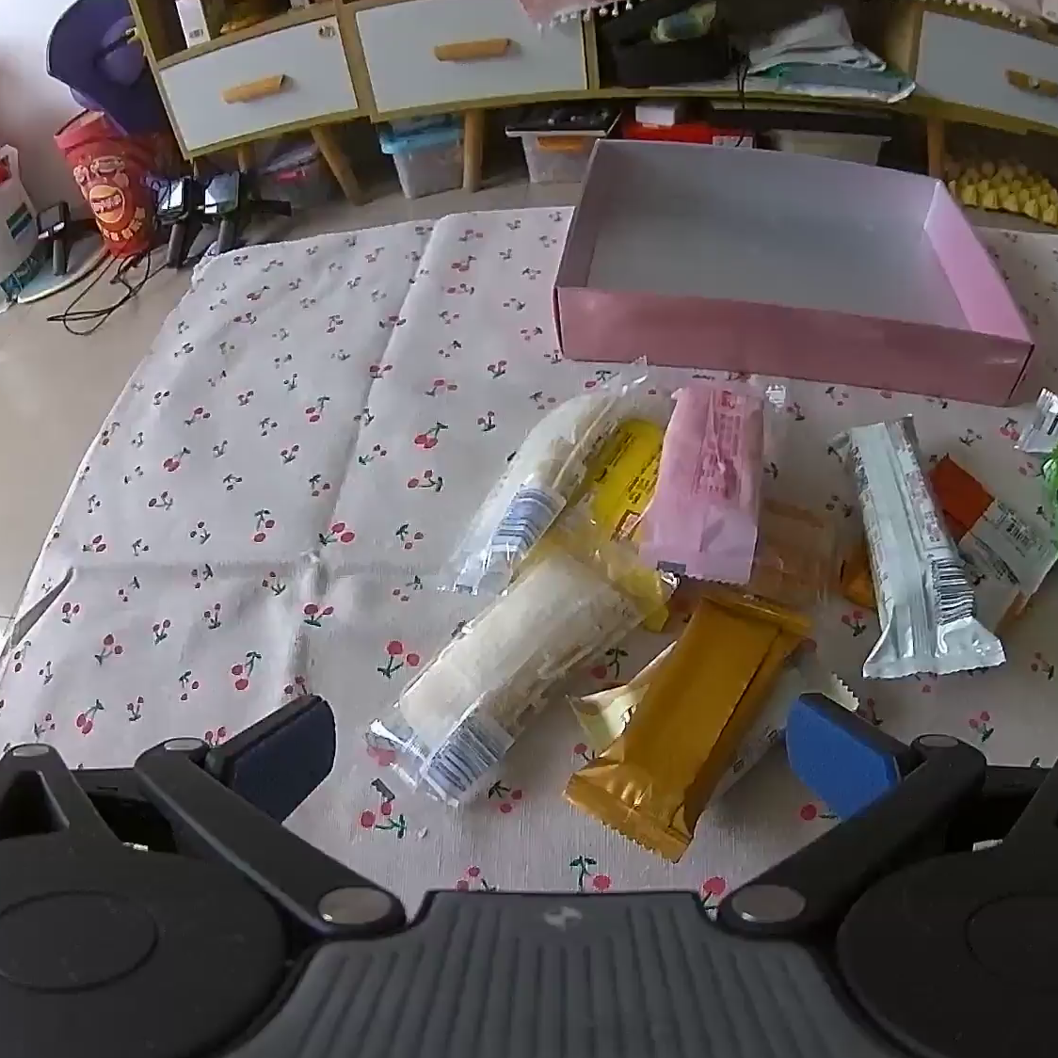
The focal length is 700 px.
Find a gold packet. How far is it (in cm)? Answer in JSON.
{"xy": [692, 725], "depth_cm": 20.8}
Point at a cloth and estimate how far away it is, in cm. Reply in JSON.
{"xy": [235, 462], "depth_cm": 34.4}
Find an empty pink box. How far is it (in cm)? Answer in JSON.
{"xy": [791, 341], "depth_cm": 31.8}
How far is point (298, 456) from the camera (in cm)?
34.0
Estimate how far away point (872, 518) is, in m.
0.252
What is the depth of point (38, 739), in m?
0.254
